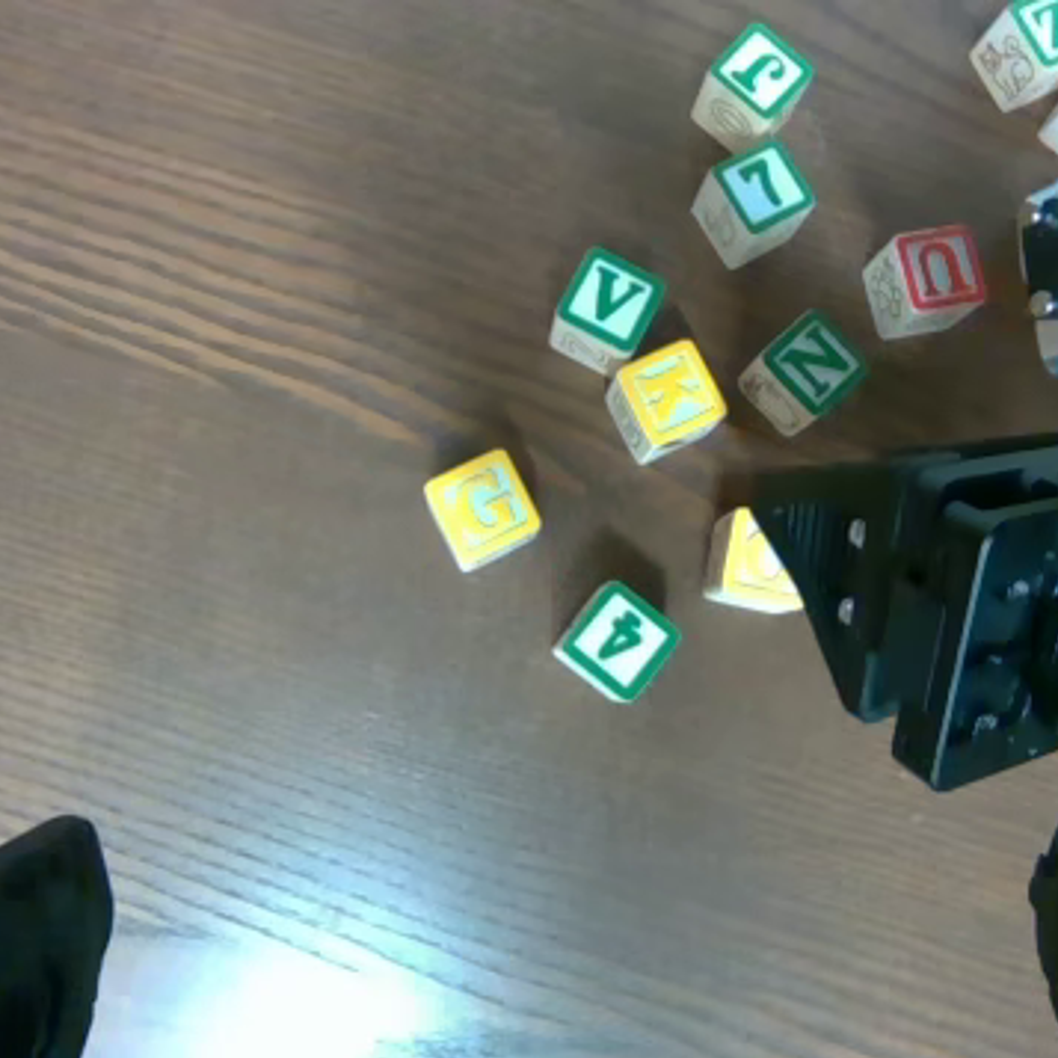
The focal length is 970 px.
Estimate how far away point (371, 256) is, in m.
0.360
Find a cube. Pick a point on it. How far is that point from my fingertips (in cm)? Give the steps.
Where the fingertips would meet: at (553, 875), depth: about 9.5 cm
Cube: at (620, 638), depth: about 31.8 cm
Ahead = object depth - fingertip depth = 31.8 - 9.5 = 22.3 cm
Right of the fingertips: about 2.0 cm
Down from the fingertips: about 0.0 cm
Straight-line distance = sqrt(ahead^2 + right^2 + down^2) = sqrt(22.3^2 + 2.0^2 + 0.0^2) = 22.4 cm
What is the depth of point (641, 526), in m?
0.354
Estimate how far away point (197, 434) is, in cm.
34.4
